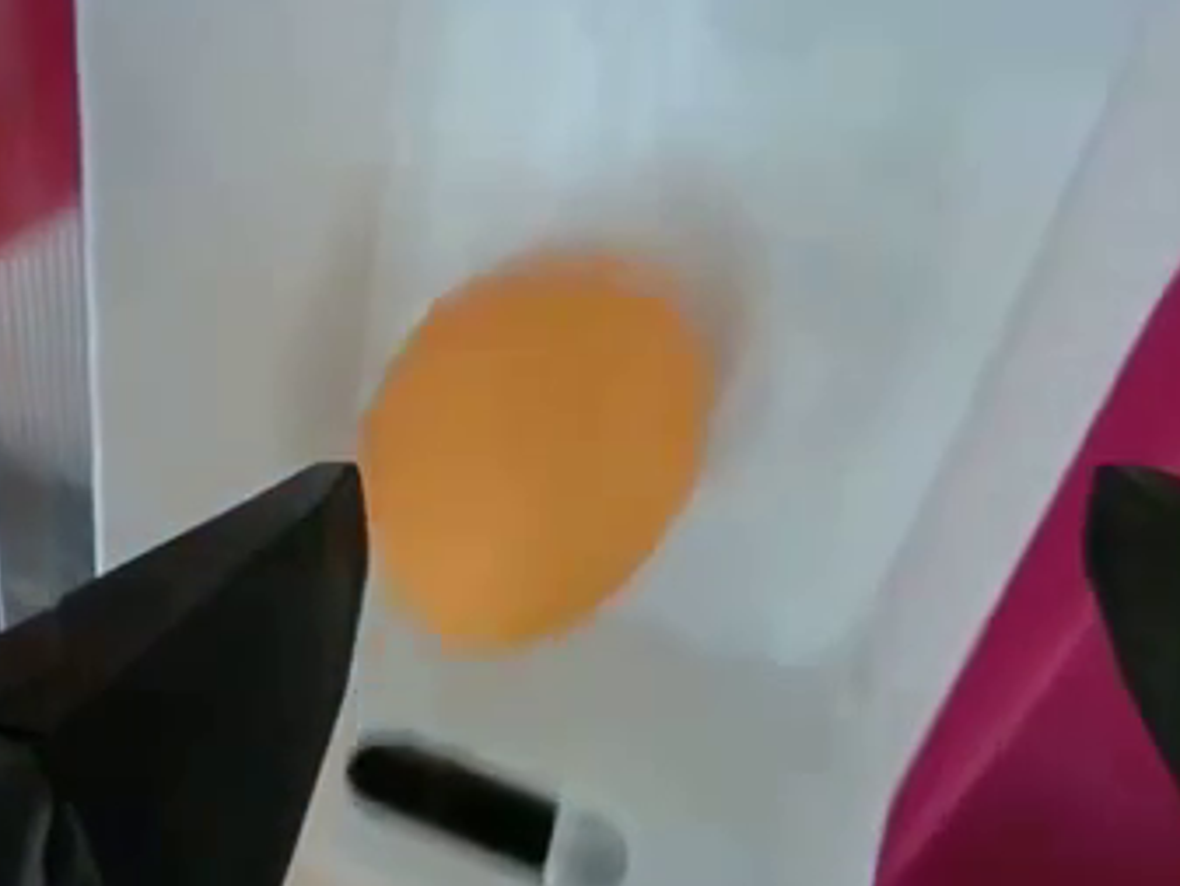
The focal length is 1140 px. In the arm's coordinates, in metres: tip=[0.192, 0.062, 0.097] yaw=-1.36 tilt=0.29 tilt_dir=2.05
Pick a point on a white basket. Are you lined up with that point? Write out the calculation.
White basket: at (961, 138)
Going straight down, the gripper lands at: (847, 196)
Error right in the picture ~ 0.018 m
Error up in the picture ~ 0.012 m
Picture right, in the arm's axes = (cos(yaw), sin(yaw)) = (cos(-1.36), sin(-1.36)) = (0.209, -0.978)
Picture up, in the arm's axes = (-sin(yaw), cos(yaw)) = (0.978, 0.209)
Move = error right * picture right + error up * picture up = 0.018 * (0.209, -0.978) + 0.012 * (0.978, 0.209) = (0.015, -0.015) m
New position = tip + move = (0.192, 0.062) + (0.015, -0.015) = (0.207, 0.047) m
Length of the move = sqrt(0.015**2 + (-0.015)**2) = 0.021 m
Lined up (within 0.02 m)? 0.021 >= 0.02, so no
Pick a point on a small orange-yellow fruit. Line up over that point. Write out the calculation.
Small orange-yellow fruit: at (537, 443)
Going straight down, the gripper lands at: (847, 196)
Error right in the picture ~ -0.044 m
Error up in the picture ~ -0.034 m
Picture right, in the arm's axes = (cos(yaw), sin(yaw)) = (cos(-1.36), sin(-1.36)) = (0.209, -0.978)
Picture up, in the arm's axes = (-sin(yaw), cos(yaw)) = (0.978, 0.209)
Move = error right * picture right + error up * picture up = -0.044 * (0.209, -0.978) + (-0.034) * (0.978, 0.209) = (-0.042, 0.036) m
New position = tip + move = (0.192, 0.062) + (-0.042, 0.036) = (0.150, 0.098) m
Length of the move = sqrt((-0.042)**2 + 0.036**2) = 0.055 m
Lined up before the move (within 0.02 m)? 0.055 >= 0.02, so no
